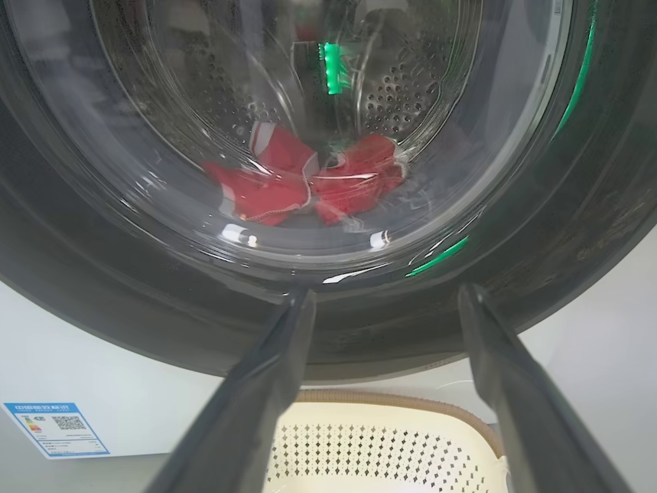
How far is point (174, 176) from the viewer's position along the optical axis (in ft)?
1.037

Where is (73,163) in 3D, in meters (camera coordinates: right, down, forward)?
(-0.164, -0.054, 0.262)

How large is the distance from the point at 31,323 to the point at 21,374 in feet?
0.245

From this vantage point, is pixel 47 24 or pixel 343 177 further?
pixel 343 177

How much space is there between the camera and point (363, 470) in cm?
44.4

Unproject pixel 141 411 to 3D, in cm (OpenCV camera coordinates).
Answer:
(-18.8, 16.8, 41.0)

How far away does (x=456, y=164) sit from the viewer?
0.297m

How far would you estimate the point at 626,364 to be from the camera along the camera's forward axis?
1.930 ft

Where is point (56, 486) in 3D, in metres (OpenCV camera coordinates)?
(-0.311, 0.275, 0.463)

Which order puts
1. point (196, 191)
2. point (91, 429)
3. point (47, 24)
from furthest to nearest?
point (91, 429)
point (196, 191)
point (47, 24)

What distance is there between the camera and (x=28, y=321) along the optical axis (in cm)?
32.8

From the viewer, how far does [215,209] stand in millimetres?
318

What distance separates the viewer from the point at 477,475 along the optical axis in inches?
14.58

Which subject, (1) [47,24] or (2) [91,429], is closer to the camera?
(1) [47,24]

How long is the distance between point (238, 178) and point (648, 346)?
0.776 m

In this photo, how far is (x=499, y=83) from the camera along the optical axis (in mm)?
251

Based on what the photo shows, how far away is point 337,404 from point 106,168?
297 mm

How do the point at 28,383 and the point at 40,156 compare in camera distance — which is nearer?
the point at 40,156

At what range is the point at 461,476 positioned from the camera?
1.298ft

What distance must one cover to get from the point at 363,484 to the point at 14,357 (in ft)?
1.225

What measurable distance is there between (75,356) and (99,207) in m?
0.161

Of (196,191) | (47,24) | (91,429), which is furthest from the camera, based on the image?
(91,429)

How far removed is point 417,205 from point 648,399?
570 mm
